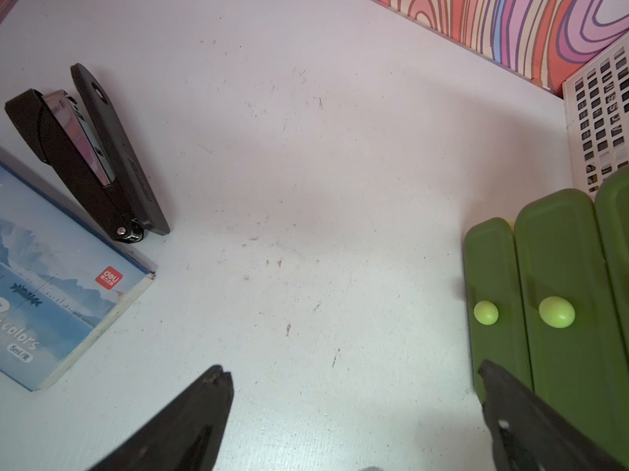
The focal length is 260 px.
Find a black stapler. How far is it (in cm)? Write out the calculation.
Pixel: (96, 164)
Edge pixels: (51, 93), (133, 242)
Span in pixels = √((133 − 51)² + (242 − 93)²) = 170 px
Actual span ≈ 14.2 cm
Distance = focal length × actual span / span in pixels = 260 × 14.2 / 170 = 21.7 cm
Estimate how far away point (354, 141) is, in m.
0.341
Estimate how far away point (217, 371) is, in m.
0.092
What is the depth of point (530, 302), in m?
0.249
